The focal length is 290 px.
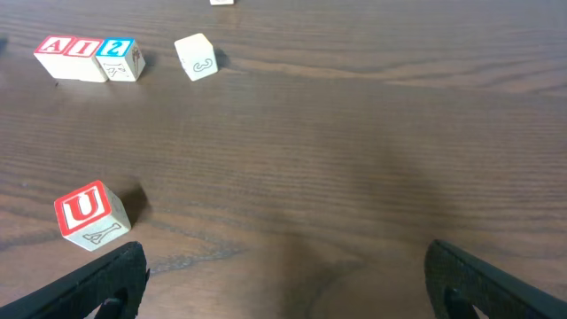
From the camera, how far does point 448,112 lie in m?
0.27

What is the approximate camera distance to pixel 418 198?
0.22 metres

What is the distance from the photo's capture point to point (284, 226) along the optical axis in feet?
0.68

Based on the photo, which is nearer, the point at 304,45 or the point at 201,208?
the point at 201,208

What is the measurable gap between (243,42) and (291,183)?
0.19 metres

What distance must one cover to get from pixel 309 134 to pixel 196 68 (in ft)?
0.44

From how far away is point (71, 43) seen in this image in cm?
28.2

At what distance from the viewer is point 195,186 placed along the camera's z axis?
0.23m

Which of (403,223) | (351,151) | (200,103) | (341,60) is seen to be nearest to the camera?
(403,223)

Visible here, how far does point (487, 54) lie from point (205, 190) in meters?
0.33

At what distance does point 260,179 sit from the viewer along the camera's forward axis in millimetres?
230

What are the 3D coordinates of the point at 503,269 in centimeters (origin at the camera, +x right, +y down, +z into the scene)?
(14.9, 7.4, 19.0)

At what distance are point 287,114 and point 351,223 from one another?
0.12 meters

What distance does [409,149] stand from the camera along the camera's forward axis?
0.805 feet

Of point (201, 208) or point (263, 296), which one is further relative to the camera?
point (201, 208)

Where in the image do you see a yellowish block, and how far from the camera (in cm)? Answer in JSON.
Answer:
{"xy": [196, 56], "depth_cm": 27.6}

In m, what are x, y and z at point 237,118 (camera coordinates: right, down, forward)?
(-0.040, -0.037, 0.266)

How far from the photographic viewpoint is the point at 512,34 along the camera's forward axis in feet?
1.11
